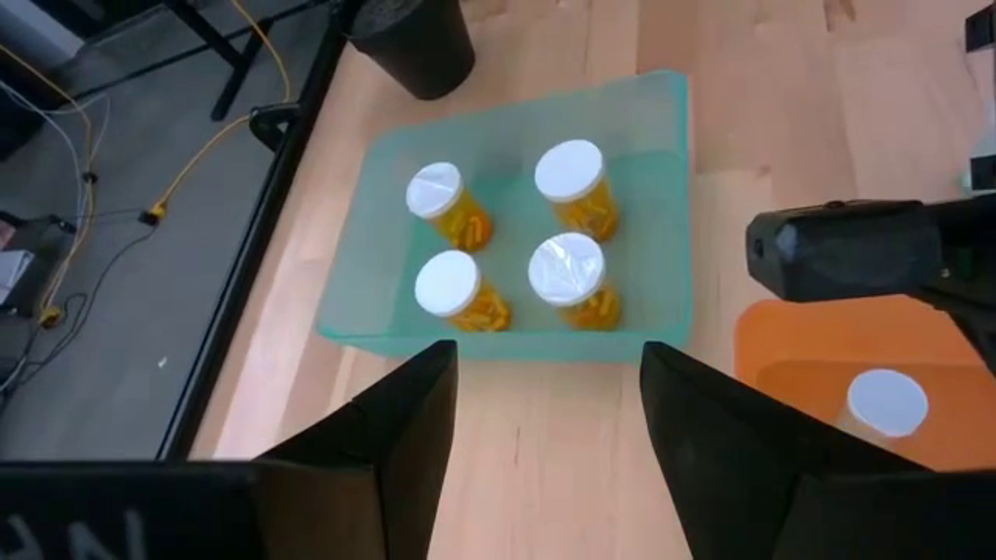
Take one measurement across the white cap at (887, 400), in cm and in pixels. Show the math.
Real size ≈ 2.5 cm
Edge pixels: (874, 428), (901, 373)
Size in the image = sqrt((901 - 874)^2 + (428 - 373)^2) = 61 px
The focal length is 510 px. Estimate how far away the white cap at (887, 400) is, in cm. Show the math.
Distance from the camera = focal length * real size / size in the image = 510 * 2.5 / 61 = 20.9 cm
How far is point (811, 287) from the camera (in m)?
0.123
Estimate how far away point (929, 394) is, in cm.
24.9
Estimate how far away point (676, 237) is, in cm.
34.4
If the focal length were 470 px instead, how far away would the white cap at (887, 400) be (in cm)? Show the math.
Distance from the camera = focal length * real size / size in the image = 470 * 2.5 / 61 = 19.3 cm
